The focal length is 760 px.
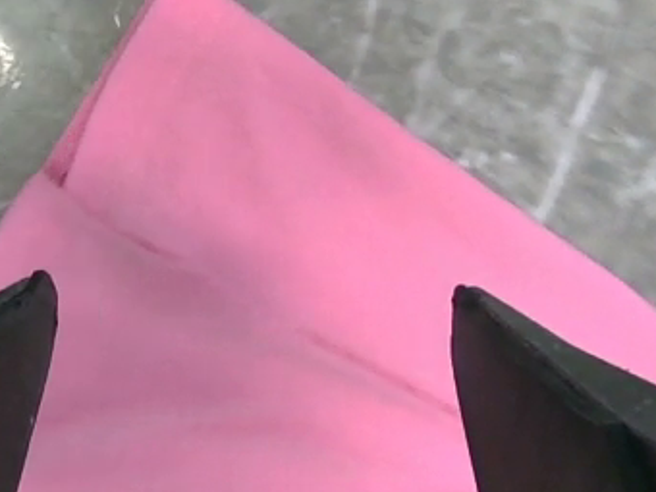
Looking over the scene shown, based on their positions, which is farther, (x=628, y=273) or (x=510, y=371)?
(x=628, y=273)

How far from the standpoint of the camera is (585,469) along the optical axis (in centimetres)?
8.7

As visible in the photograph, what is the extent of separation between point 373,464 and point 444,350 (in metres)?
0.060

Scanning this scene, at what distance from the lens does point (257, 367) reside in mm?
312

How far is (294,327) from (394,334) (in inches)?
1.94

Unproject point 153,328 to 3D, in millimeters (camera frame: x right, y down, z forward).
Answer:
(-67, 32, 289)

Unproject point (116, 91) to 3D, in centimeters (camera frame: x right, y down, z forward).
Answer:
(-7.4, -5.4, 26.0)

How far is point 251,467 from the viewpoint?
0.318 m

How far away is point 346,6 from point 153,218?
0.115m

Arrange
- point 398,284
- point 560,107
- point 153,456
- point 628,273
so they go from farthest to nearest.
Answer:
point 628,273 > point 560,107 > point 398,284 > point 153,456

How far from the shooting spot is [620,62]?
373mm

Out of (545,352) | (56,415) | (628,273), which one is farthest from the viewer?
(628,273)

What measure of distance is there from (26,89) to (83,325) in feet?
0.287

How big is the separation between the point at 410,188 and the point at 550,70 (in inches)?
3.70

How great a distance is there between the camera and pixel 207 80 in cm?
27.3

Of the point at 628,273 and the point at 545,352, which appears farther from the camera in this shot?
the point at 628,273

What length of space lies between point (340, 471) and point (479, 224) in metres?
0.126

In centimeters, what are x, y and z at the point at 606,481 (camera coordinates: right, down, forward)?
(2.9, 2.5, 8.2)

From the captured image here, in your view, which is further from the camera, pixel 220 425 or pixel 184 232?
pixel 220 425

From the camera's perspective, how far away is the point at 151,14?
25.7 cm

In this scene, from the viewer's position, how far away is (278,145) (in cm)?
29.4

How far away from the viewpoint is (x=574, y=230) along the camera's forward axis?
378 mm

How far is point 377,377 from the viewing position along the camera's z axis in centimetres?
33.8
